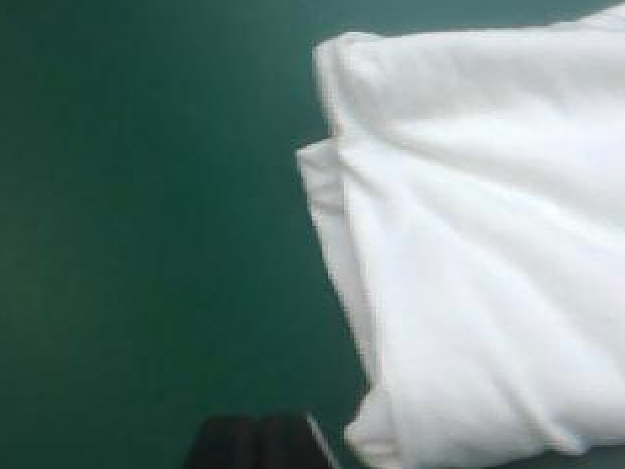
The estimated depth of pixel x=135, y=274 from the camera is 41.1 centimetres.
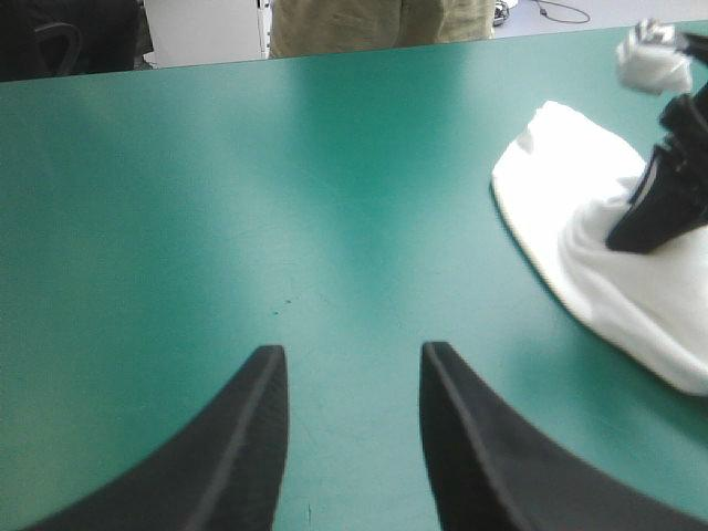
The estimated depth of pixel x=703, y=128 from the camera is 31.3 centimetres.
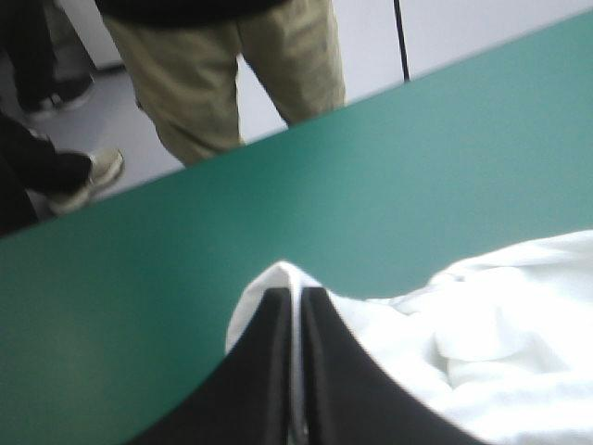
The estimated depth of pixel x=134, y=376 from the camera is 44.7 centimetres.
